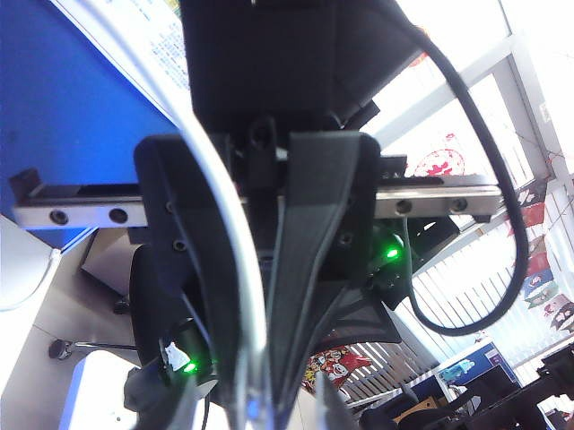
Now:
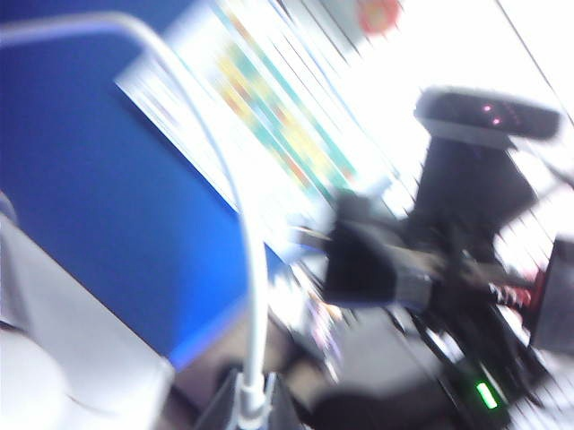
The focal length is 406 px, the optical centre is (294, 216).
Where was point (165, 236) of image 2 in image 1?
[32, 105]
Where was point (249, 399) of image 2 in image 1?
moved
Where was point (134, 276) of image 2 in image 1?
out of view
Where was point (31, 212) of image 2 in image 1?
out of view
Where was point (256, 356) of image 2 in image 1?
moved
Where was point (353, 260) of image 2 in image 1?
moved
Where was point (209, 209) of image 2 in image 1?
[86, 70]
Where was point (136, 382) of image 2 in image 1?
[20, 277]
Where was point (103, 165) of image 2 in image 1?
out of view
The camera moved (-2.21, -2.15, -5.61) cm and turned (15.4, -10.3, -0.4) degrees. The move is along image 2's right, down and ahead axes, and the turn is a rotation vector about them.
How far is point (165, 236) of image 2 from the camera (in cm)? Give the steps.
In image 1: (32, 105)
Lens distortion: small
With the camera's turn undone = (32, 105) rotated by (-15.4, 10.3, 0.4) degrees = (133, 220)
Shift in x = 133 − 165 = -32 px
Pixels from centre = 133 − 294 = -161 px
Depth = (focal length × move right − pixels from centre × move ahead) ÷ shift = (406 × (-2.21) − (-161) × (-5.61)) ÷ (-32) = (-897.26 − 903.21) ÷ (-32) = -1800.47 ÷ (-32) = 56.3 cm
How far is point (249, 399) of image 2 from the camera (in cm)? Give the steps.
In image 1: it moved, so can't triangulate
Depth by eye ≈ 8.7 cm
